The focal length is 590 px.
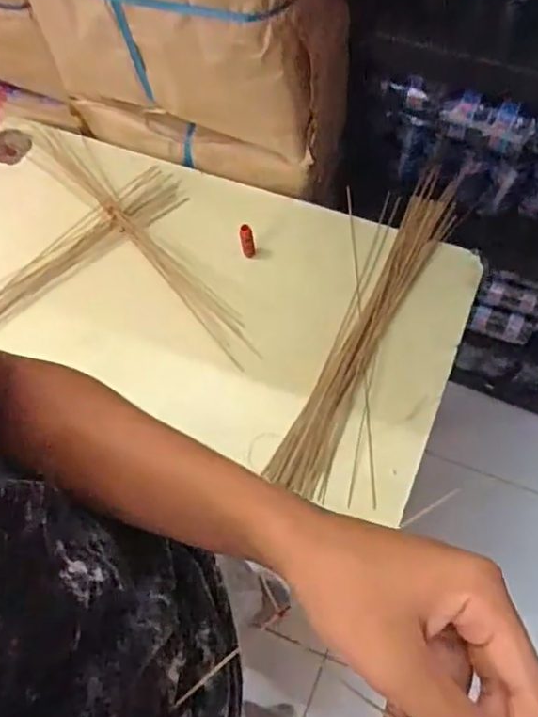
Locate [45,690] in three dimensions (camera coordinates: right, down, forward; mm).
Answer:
(-100, 147, 271)

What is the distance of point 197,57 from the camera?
2.282ft

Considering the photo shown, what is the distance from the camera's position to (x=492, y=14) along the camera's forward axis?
80.4 cm

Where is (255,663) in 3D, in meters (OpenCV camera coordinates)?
(-0.029, 0.647, 1.289)

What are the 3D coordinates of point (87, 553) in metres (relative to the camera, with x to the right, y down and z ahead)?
(-0.103, 0.109, 0.341)

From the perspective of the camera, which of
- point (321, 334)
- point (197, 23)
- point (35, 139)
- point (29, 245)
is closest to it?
point (197, 23)

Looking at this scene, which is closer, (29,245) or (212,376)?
(212,376)

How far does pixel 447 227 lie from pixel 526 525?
932mm

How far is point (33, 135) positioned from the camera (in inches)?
38.08

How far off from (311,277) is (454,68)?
0.347 m

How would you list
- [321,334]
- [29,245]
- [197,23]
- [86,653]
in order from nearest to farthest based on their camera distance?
[86,653]
[197,23]
[321,334]
[29,245]

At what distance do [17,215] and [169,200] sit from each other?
226mm

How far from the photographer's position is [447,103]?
33.52 inches

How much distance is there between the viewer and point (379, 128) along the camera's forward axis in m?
0.872

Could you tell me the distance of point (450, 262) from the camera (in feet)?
2.600

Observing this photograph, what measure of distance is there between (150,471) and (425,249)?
0.587 metres

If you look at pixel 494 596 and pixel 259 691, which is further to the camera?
pixel 259 691

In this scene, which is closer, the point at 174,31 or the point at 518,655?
the point at 518,655

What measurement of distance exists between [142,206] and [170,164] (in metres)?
0.094

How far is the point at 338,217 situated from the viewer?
0.846 meters

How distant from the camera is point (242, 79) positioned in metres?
0.696

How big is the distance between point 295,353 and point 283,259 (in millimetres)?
155

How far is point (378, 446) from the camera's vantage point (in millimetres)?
686
